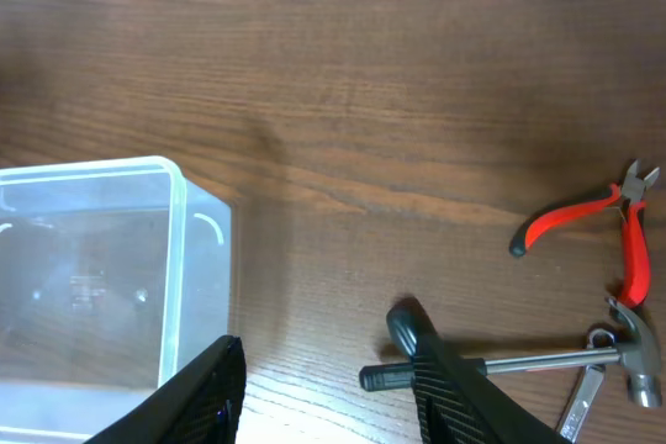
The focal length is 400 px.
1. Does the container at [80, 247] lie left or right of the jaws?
left
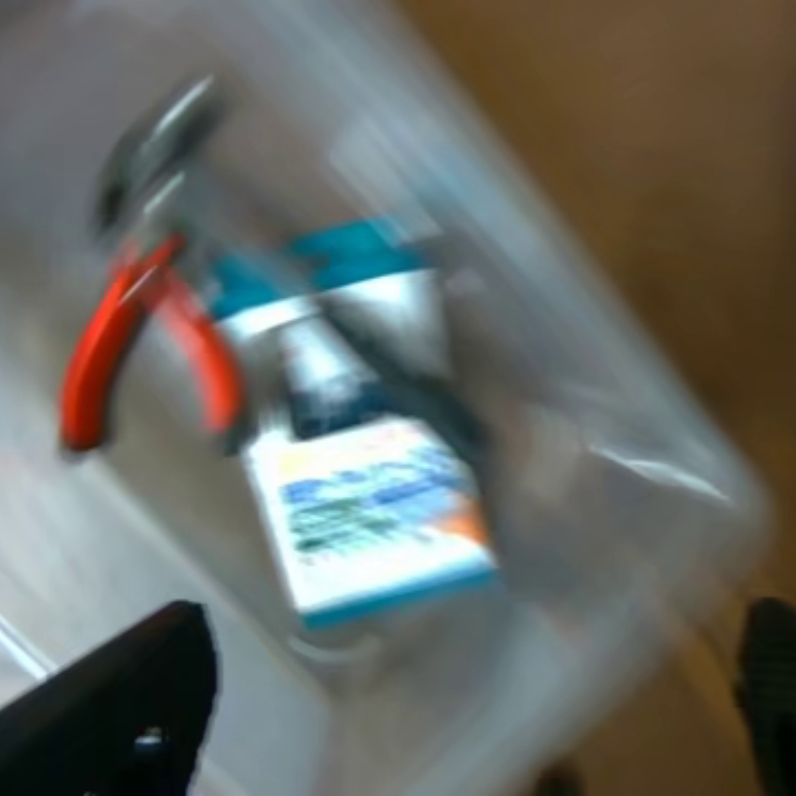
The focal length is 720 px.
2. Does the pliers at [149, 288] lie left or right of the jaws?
left
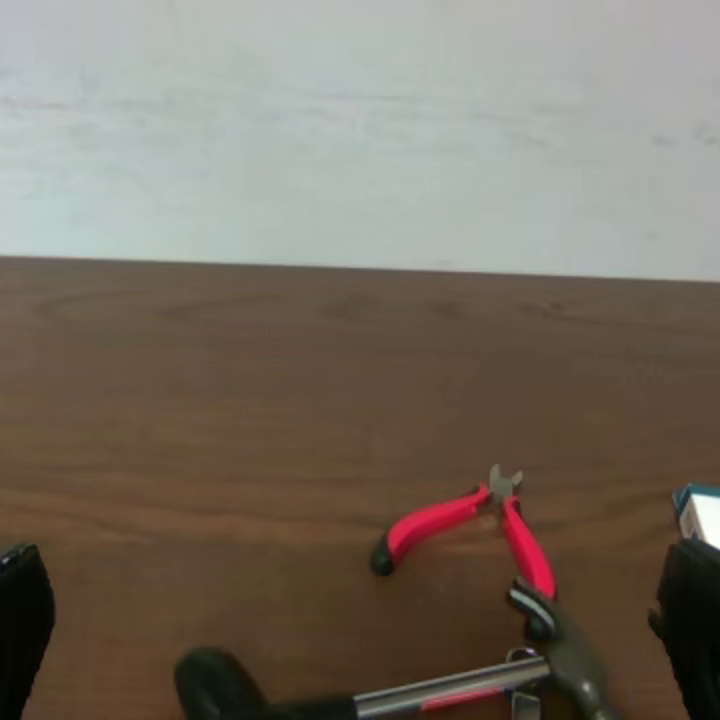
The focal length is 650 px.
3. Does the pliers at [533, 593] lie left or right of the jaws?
right
